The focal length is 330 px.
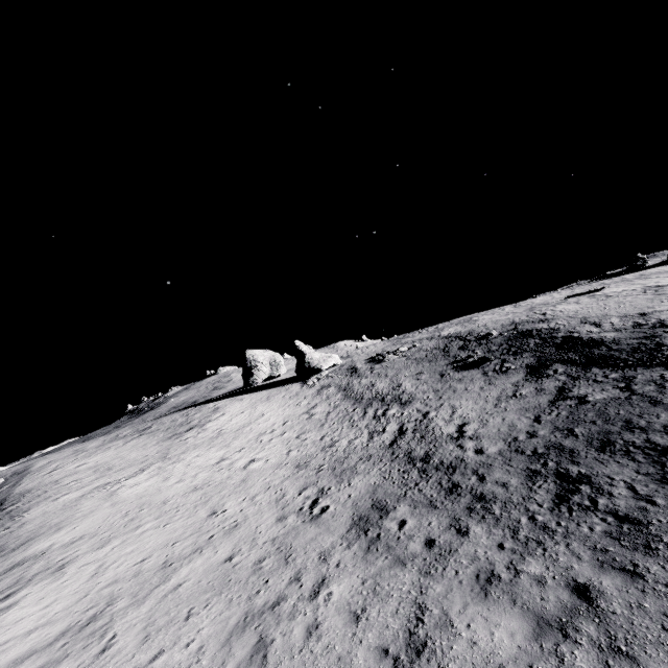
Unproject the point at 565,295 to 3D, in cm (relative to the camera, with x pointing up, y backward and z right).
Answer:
(639, -5600, 3876)

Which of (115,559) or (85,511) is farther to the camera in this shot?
(85,511)

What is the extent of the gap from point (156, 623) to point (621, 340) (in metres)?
31.1

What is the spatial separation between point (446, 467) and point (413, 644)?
10055 millimetres

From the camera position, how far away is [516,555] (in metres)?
8.29

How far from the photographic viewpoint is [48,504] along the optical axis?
74.8ft

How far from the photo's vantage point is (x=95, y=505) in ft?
68.9

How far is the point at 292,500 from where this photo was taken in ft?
55.8

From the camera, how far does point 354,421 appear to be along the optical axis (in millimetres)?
29156

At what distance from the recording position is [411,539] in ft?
34.7

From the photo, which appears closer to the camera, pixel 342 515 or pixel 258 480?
pixel 342 515

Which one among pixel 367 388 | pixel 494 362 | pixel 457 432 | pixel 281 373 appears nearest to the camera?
pixel 457 432

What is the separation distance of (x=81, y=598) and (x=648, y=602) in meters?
16.0

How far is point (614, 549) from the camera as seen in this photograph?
293 inches

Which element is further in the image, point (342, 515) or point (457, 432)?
point (457, 432)

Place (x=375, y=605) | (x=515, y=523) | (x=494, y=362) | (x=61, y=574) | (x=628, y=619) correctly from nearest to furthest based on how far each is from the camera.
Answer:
(x=628, y=619)
(x=375, y=605)
(x=515, y=523)
(x=61, y=574)
(x=494, y=362)

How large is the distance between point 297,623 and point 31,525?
69.2ft

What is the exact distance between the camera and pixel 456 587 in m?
7.85

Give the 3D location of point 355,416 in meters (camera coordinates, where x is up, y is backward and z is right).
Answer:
(-7.46, -30.05, 1.92)

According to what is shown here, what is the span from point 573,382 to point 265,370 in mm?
45880

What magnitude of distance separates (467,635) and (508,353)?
96.8 feet

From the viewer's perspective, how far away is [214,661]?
7.57 m

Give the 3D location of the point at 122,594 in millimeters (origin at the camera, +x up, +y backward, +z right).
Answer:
(-8893, -11406, -7218)
